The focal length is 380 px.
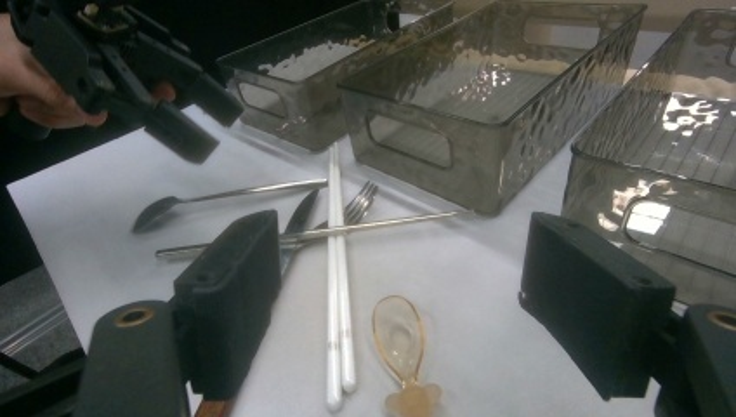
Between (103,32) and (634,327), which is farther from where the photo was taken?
(103,32)

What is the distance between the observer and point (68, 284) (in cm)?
29.2

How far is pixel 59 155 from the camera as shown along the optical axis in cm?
109.4

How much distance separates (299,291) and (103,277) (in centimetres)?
16.5

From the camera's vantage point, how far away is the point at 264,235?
8.8cm

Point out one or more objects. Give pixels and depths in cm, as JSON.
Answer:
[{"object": "small translucent amber spoon", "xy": [400, 341], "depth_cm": 21.3}]

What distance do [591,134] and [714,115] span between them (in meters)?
0.22

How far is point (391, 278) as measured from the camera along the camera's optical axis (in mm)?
248

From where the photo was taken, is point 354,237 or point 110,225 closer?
point 354,237

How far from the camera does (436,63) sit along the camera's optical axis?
39.9 centimetres

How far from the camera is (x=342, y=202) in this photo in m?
0.32

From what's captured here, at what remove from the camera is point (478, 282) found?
0.24 m

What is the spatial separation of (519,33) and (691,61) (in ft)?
0.55

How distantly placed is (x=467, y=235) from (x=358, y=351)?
4.41 inches

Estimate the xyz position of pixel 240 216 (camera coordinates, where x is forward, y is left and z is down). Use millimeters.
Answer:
(327, 110, 7)

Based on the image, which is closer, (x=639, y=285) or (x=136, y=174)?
(x=639, y=285)

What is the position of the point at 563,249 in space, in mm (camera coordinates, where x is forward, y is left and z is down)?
(87, -45, 9)

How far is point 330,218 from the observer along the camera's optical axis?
0.974 ft
